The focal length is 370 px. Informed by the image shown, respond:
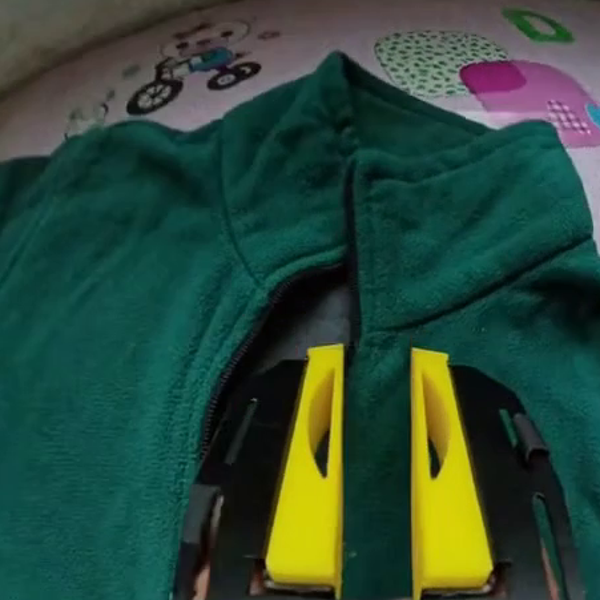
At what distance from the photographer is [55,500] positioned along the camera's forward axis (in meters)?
0.16

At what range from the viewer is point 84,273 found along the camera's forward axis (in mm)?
218

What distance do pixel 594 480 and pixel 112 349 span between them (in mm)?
258

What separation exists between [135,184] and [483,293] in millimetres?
222

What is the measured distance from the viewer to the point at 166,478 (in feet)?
0.53

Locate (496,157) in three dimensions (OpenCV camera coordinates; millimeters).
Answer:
(106, -83, 183)

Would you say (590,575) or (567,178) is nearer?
(590,575)

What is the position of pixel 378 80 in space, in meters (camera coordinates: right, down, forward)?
(0.051, -0.165, 0.252)

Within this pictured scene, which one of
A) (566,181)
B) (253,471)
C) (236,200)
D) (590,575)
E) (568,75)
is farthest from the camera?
(568,75)

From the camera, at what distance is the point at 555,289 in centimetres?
15.4

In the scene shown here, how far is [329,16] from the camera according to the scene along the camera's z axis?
13.94 inches

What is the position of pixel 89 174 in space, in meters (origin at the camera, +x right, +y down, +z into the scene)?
(-0.153, -0.091, 0.247)

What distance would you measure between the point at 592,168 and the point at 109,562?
16.00 inches

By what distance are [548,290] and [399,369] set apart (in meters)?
0.08

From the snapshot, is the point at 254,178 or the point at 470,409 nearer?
the point at 470,409

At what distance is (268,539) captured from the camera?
0.06 meters

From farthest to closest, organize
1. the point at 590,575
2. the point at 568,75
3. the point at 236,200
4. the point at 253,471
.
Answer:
the point at 568,75
the point at 236,200
the point at 590,575
the point at 253,471

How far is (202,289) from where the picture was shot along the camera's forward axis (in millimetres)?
199

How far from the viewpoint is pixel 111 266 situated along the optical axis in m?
0.22

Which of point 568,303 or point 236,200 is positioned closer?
point 568,303

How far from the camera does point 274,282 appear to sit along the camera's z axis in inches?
7.65

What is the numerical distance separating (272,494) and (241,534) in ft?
0.04

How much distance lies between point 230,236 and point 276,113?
0.09 metres
